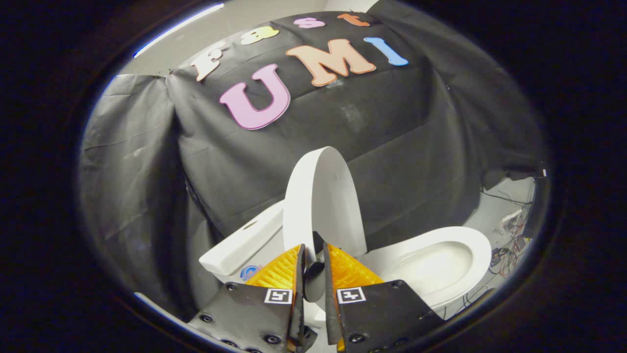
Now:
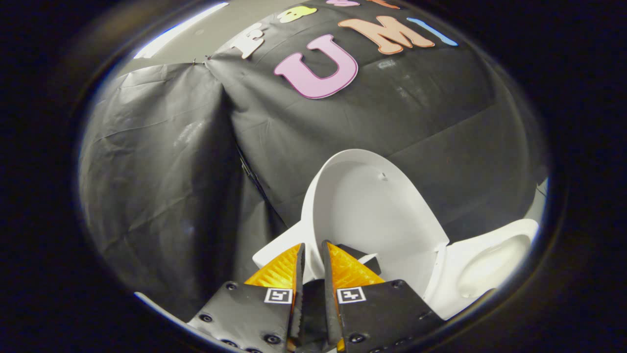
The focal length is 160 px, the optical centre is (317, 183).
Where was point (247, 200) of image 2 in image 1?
[191, 219]
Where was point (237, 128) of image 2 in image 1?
[183, 153]
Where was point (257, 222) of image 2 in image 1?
[202, 237]
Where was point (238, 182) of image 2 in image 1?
[184, 203]
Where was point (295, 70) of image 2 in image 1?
[236, 100]
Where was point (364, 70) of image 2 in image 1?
[295, 103]
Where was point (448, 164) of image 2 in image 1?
[367, 185]
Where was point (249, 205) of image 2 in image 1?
[194, 223]
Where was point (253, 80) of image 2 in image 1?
[201, 105]
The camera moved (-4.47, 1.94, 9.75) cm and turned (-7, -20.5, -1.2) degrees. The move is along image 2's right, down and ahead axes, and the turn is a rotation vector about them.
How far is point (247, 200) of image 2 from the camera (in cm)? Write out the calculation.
Same point in image 1: (191, 219)
Lens distortion: too large to triangulate
Depth ≈ 55.5 cm
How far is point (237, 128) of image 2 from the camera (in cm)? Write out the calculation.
Same point in image 1: (183, 153)
Lens distortion: too large to triangulate
Depth ≈ 60.0 cm
